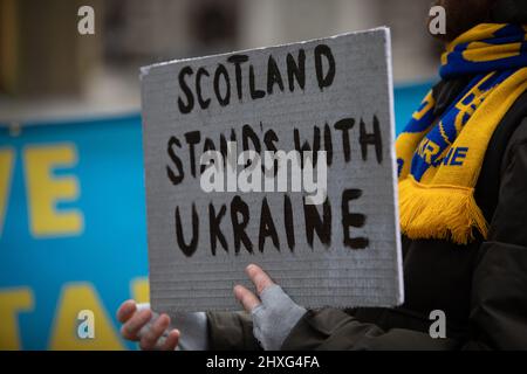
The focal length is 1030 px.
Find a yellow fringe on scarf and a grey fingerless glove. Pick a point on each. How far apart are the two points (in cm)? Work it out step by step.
Yellow fringe on scarf: at (439, 212), depth ≈ 172.5 cm
Grey fingerless glove: at (275, 317), depth ≈ 170.1 cm
Gap in the image plane ≈ 32.6 cm
Depth gap = 172.5 - 170.1 = 2.4 cm
Straight-line distance = √(gap in the image plane² + depth gap²) = √(32.6² + 2.4²) = 32.7 cm
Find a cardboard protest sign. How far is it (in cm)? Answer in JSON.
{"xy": [306, 187], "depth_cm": 169.6}
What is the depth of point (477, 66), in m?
1.834
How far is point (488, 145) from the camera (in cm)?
171.5
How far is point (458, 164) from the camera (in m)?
1.734
